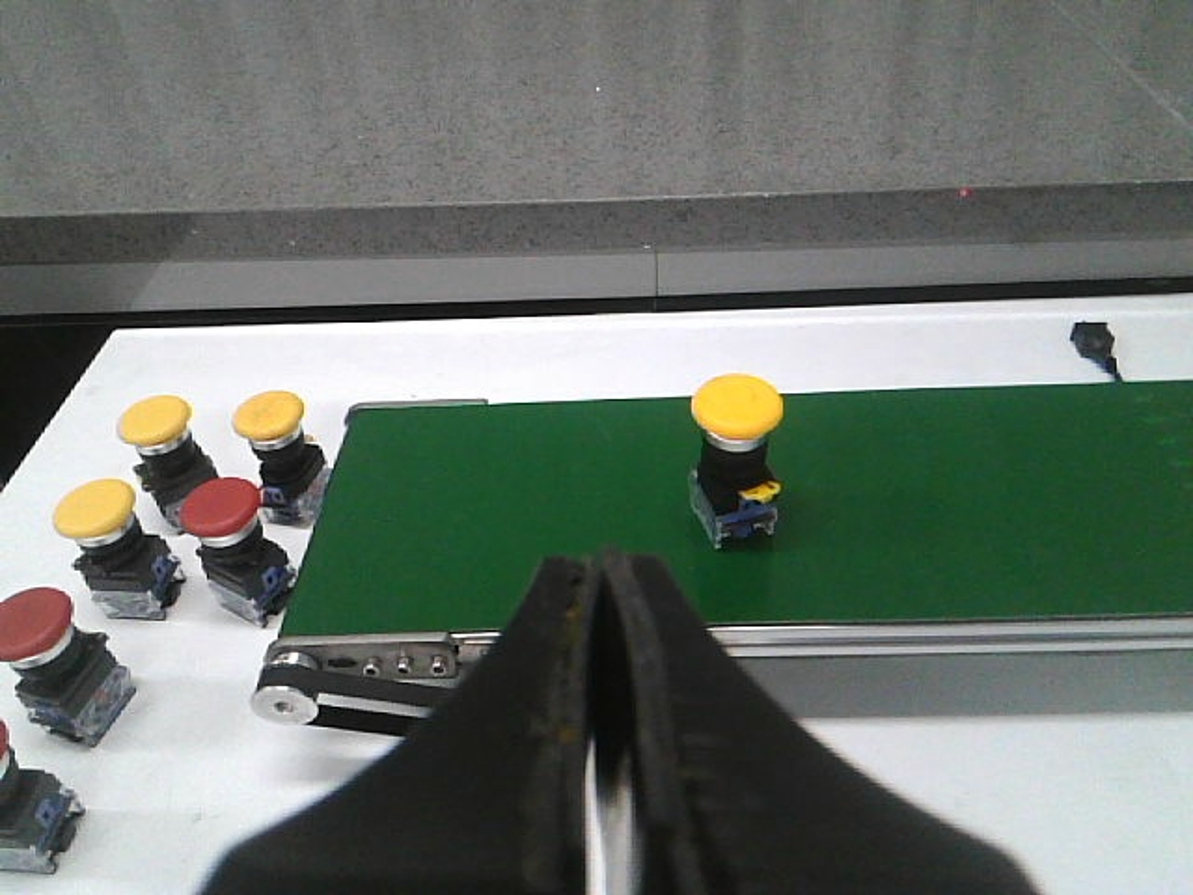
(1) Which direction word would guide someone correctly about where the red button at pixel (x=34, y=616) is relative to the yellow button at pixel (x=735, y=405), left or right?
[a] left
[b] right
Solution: a
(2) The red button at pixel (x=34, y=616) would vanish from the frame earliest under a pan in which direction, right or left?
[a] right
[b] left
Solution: a
